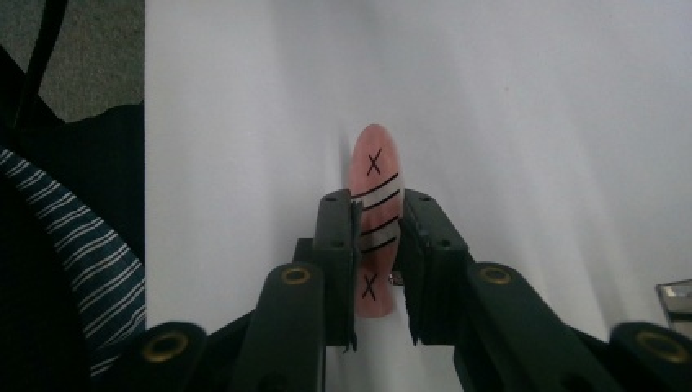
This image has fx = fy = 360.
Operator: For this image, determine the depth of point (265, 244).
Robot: 4.3 in
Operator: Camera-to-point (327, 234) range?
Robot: 3.0 in
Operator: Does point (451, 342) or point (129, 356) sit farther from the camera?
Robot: point (451, 342)
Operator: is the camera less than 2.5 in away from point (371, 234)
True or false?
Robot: false
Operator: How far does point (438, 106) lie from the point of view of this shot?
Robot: 5.1 in
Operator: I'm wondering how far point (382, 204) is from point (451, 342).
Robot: 1.3 in
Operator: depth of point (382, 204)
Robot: 3.5 in
